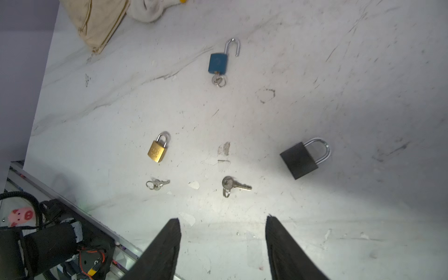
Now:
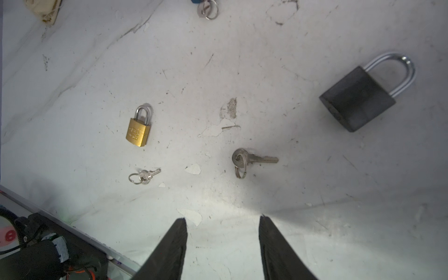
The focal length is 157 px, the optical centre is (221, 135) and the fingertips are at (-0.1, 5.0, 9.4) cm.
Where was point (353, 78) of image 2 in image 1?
[297, 148]
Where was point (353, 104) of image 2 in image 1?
[296, 163]
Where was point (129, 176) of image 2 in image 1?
[146, 182]
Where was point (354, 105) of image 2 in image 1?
[296, 164]
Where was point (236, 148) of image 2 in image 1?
[225, 175]
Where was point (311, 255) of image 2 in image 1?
[264, 254]
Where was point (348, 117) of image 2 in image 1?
[293, 171]
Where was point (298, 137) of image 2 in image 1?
[265, 175]
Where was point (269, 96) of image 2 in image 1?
[250, 146]
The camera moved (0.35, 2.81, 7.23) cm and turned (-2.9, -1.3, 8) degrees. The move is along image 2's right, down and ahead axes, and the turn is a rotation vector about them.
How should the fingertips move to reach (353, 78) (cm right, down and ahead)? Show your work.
Same point in image 1: (297, 148)
Lens distortion: small
Corrected for the turn = (297, 148) rotated by (2.9, 1.3, -8) degrees = (302, 129)
Shift in x = 302 - 353 = -51 px
Pixels from centre = 302 - 221 = 81 px
Depth = (focal length * move right - pixels from centre * move ahead) / shift = (157 * 0.35 - 81 * 7.23) / (-51) = (54.95 - 585.63) / (-51) = -530.68 / (-51) = 10.4 cm
Right of the camera: about 8.7 cm
Down from the camera: about -3.5 cm
From the fingertips = (right, down, depth) - fingertips = (8.7, -3.5, 10.4) - (-0.1, 5.0, 9.4) = (8.8, -8.5, 1.0) cm
Would closing now pinch that exact spot? no
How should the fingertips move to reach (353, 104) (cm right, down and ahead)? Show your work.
Same point in image 1: (296, 163)
Lens distortion: small
Corrected for the turn = (296, 163) rotated by (2.9, 1.3, -8) degrees = (303, 144)
Shift in x = 303 - 353 = -50 px
Pixels from centre = 303 - 221 = 82 px
Depth = (focal length * move right - pixels from centre * move ahead) / shift = (157 * 0.35 - 82 * 7.23) / (-50) = (54.95 - 592.86) / (-50) = -537.91 / (-50) = 10.8 cm
Right of the camera = (x - centre x) * depth / focal length = (353 - 221) * 10.8 / 157 = 9.1 cm
Down from the camera = (y - centre y) * depth / focal length = (104 - 135) * 10.8 / 157 = -2.1 cm
From the fingertips = (right, down, depth) - fingertips = (9.1, -2.1, 10.8) - (-0.1, 5.0, 9.4) = (9.2, -7.1, 1.4) cm
Would closing now pinch that exact spot? no
